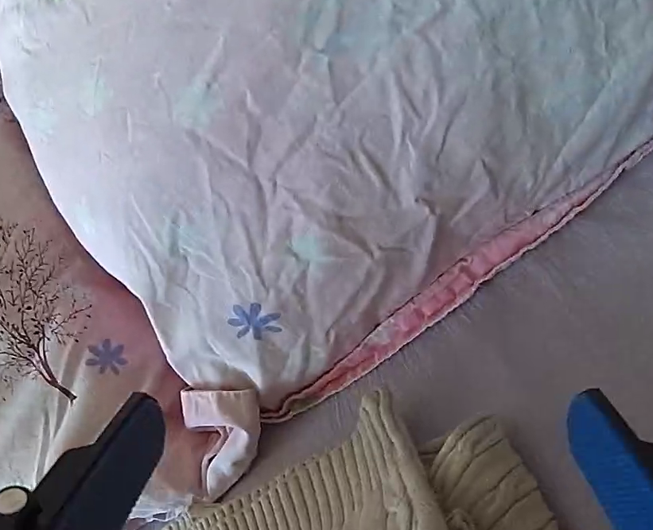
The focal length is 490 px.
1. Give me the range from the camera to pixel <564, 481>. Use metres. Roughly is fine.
0.14 meters
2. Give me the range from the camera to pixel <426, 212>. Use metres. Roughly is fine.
0.20 meters
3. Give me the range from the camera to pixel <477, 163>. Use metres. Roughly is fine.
0.19 meters
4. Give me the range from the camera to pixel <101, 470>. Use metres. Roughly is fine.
0.08 meters
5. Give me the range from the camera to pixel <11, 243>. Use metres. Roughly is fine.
0.27 meters
